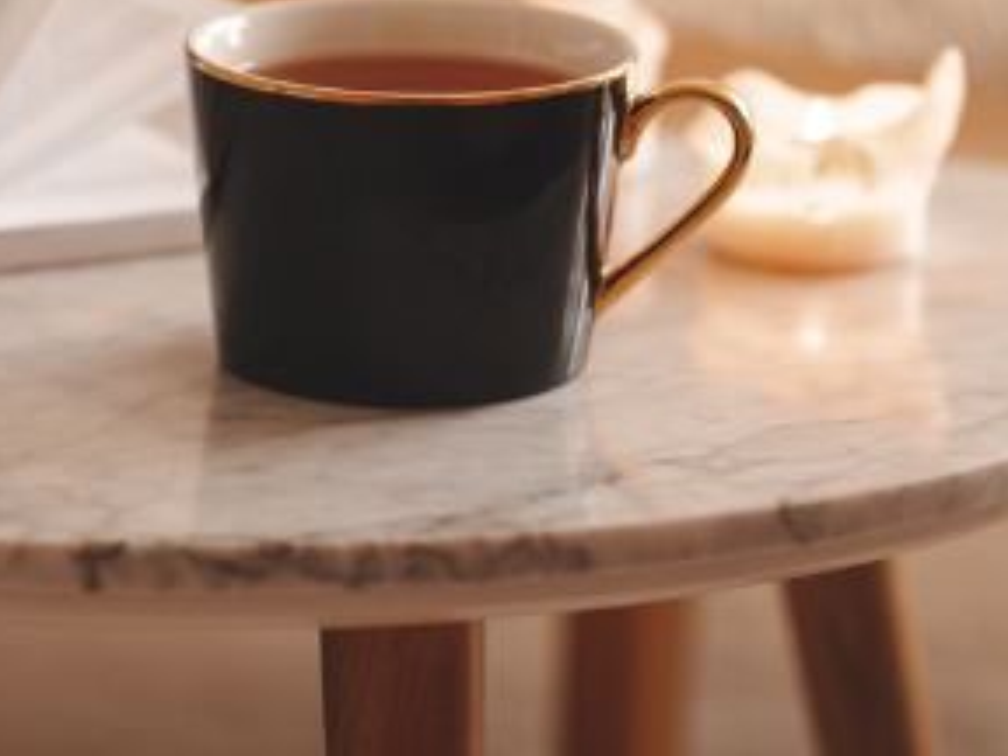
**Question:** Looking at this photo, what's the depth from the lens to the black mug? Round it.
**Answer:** 0.57 m

